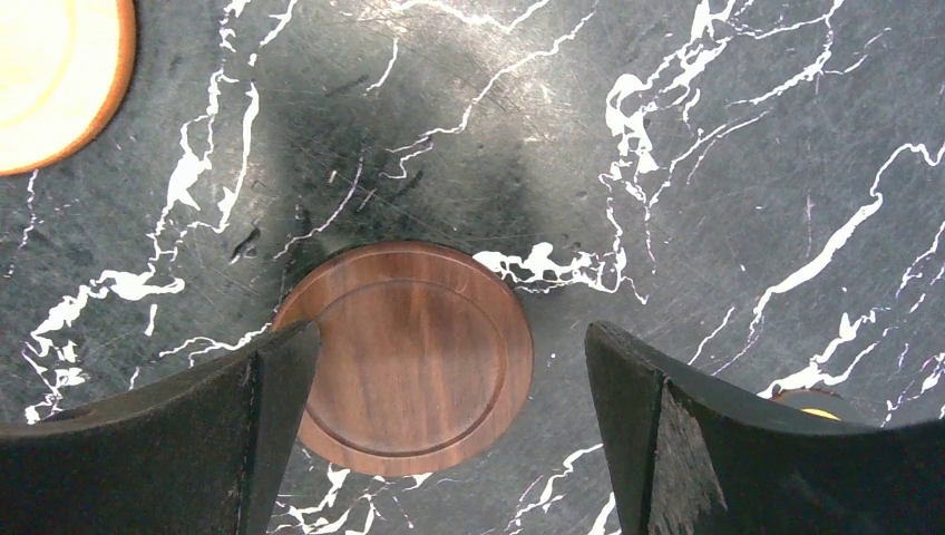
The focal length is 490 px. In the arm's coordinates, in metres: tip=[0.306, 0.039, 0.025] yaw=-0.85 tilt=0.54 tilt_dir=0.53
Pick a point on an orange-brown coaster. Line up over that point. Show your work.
Orange-brown coaster: at (421, 383)
Where the gripper would land: (445, 317)
Gap right in the picture ≈ -0.008 m
Gap up in the picture ≈ -0.025 m
Picture right, in the arm's axes = (cos(yaw), sin(yaw)) = (cos(-0.85), sin(-0.85)) = (0.660, -0.751)
Picture up, in the arm's axes = (-sin(yaw), cos(yaw)) = (0.751, 0.660)
Move = gap right × picture right + gap up × picture up = -0.008 × (0.660, -0.751) + (-0.025) × (0.751, 0.660) = (-0.024, -0.010) m
Goal = tip + move = (0.306, 0.039) + (-0.024, -0.010) = (0.282, 0.029) m
Distance to move = √((-0.024)² + (-0.010)²) = 0.026 m
Already lined up (within 0.02 m)? 0.026 ≥ 0.02, so no
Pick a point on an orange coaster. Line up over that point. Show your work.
Orange coaster: at (67, 38)
Where the gripper would land: (445, 317)
Gap right in the picture ≈ -0.093 m
Gap up in the picture ≈ 0.082 m
Picture right, in the arm's axes = (cos(yaw), sin(yaw)) = (cos(-0.85), sin(-0.85)) = (0.660, -0.751)
Picture up, in the arm's axes = (-sin(yaw), cos(yaw)) = (0.751, 0.660)
Move = gap right × picture right + gap up × picture up = -0.093 × (0.660, -0.751) + 0.082 × (0.751, 0.660) = (0.000, 0.124) m
Goal = tip + move = (0.306, 0.039) + (0.000, 0.124) = (0.306, 0.163) m
Distance to move = √(0.000² + 0.124²) = 0.124 m
Already lined up (within 0.02 m)? 0.124 ≥ 0.02, so no
